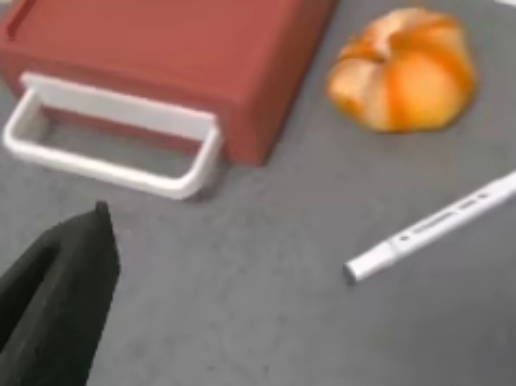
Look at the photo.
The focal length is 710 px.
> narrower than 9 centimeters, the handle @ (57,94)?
Yes.
